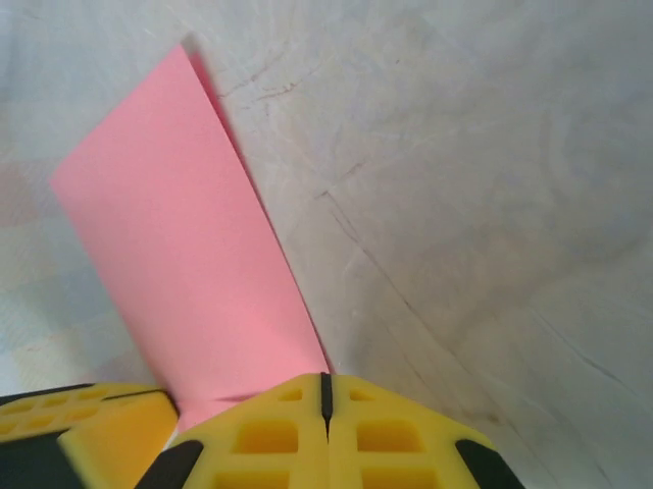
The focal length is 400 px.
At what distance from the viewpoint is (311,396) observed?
0.078 meters

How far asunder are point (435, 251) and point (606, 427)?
0.138 ft

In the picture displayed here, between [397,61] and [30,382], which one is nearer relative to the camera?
[397,61]

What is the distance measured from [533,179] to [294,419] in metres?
0.057

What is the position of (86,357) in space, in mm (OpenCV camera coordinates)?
(-120, 57, 203)

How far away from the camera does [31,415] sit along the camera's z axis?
140 millimetres

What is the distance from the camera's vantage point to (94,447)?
12.7 cm

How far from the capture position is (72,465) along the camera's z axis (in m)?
0.124

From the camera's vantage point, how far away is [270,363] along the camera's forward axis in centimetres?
11.7

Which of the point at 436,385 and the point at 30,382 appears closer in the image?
the point at 436,385

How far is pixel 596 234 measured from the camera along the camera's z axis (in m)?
0.062

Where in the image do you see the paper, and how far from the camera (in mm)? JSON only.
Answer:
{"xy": [184, 255], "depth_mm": 127}

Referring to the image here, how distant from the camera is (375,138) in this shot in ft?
0.256

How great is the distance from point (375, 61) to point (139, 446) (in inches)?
5.74

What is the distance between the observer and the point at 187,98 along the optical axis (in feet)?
0.346

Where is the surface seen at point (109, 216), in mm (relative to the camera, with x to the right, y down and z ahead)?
(-78, -11, 147)

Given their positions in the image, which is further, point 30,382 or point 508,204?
point 30,382

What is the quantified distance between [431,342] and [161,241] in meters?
0.092
